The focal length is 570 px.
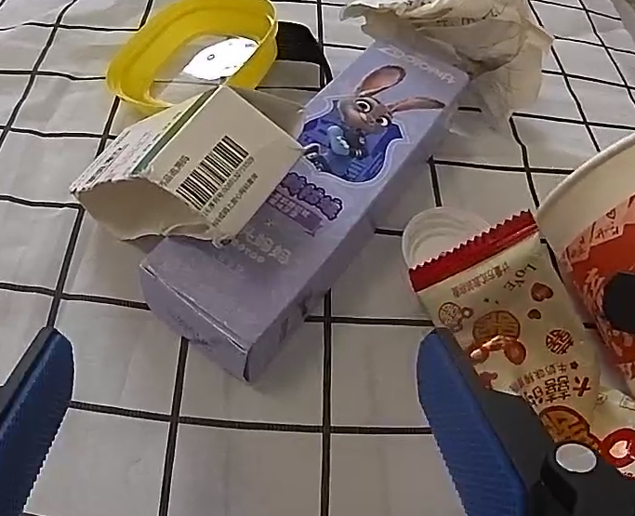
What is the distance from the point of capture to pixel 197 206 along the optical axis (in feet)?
0.455

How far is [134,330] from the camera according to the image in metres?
0.183

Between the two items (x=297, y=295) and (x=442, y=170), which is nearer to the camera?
(x=297, y=295)

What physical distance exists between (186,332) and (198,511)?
5.6 centimetres

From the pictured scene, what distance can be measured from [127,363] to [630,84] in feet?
1.032

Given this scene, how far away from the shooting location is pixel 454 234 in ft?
0.709

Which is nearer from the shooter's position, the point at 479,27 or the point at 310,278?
the point at 310,278

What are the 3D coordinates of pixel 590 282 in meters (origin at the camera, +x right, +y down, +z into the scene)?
(0.092, 0.010, 0.176)

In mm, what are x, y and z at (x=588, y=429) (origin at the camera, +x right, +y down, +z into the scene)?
(88, 56, 164)

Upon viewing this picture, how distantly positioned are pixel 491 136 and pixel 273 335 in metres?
0.152

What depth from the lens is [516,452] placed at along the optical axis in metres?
0.082

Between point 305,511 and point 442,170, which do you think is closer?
point 305,511

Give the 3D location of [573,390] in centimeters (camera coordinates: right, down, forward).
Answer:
(8.3, 4.3, 16.8)

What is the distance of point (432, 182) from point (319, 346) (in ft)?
0.294

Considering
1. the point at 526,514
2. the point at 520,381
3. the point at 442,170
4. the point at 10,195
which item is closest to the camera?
the point at 526,514

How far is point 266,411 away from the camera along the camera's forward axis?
175mm

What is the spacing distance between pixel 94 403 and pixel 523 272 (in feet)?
0.466

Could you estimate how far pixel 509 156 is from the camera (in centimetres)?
25.0

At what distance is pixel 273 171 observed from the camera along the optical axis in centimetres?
15.1

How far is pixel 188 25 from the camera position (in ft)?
0.826

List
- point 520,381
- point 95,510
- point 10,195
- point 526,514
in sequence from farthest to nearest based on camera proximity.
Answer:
point 10,195
point 520,381
point 95,510
point 526,514

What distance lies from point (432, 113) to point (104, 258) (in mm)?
133

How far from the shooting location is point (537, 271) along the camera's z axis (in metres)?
0.176
